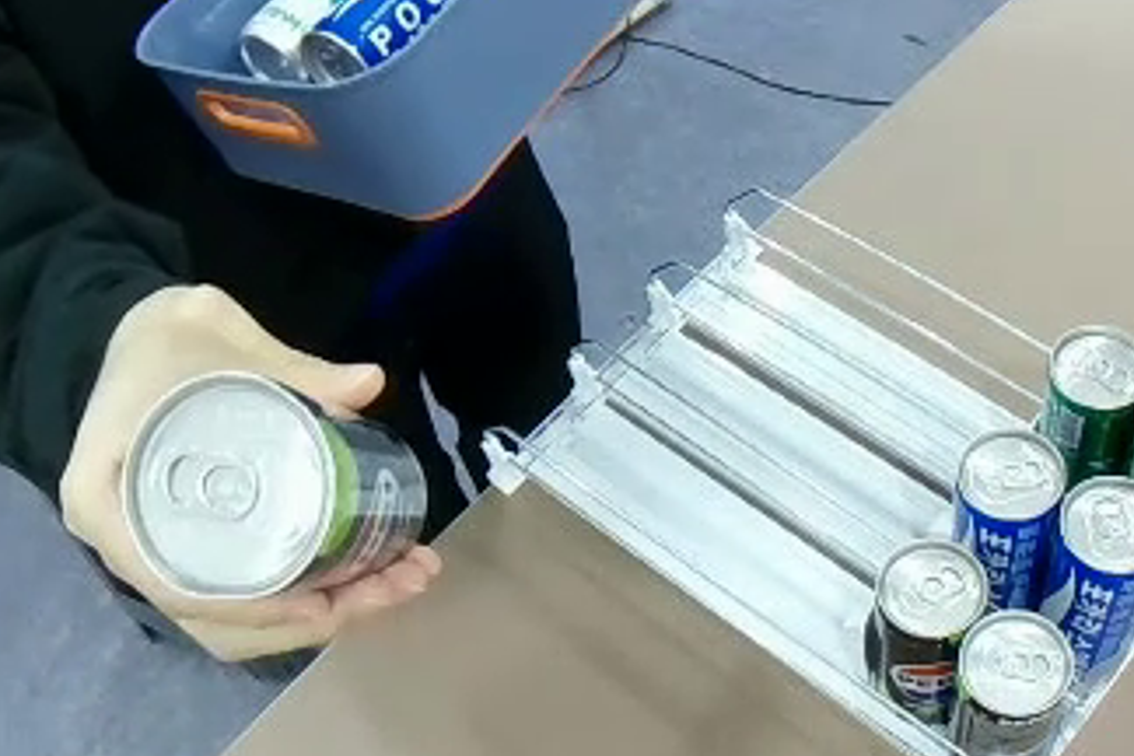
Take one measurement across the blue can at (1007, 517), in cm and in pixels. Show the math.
Actual size: about 4.6 cm
Opposite edges: (956, 509), (1053, 526)
Apparent size = sqrt((1053 - 956)^2 + (526 - 509)^2) = 98 px
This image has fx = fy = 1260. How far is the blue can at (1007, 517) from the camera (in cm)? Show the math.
Distance from the camera = focal length * actual size / apparent size = 1260 * 4.6 / 98 = 59.1 cm
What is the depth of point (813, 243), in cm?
84.2
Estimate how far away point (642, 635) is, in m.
0.718
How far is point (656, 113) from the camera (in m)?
2.234
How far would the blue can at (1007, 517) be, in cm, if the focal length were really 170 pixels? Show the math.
Distance from the camera = focal length * actual size / apparent size = 170 * 4.6 / 98 = 8.0 cm
